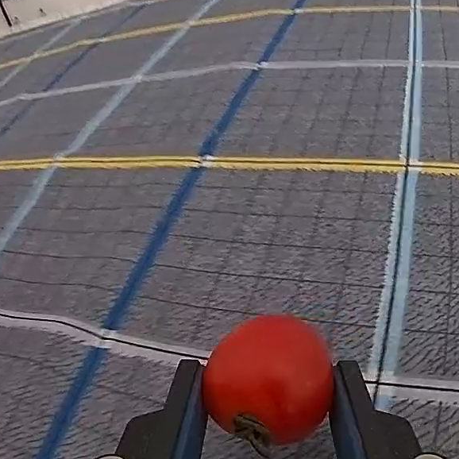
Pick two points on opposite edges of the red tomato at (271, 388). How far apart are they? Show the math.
Real size ≈ 3.0 cm
Edge pixels: (245, 321), (292, 443)
Apparent size = √((292 - 245)² + (443 - 321)²) = 131 px
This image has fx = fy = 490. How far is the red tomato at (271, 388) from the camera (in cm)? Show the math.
Depth = focal length × real size / apparent size = 490 × 3.0 / 131 = 11.2 cm
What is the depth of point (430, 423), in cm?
13.2
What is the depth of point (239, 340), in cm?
11.1
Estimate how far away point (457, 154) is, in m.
0.21
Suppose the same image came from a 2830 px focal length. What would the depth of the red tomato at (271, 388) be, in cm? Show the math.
Depth = focal length × real size / apparent size = 2830 × 3.0 / 131 = 64.8 cm
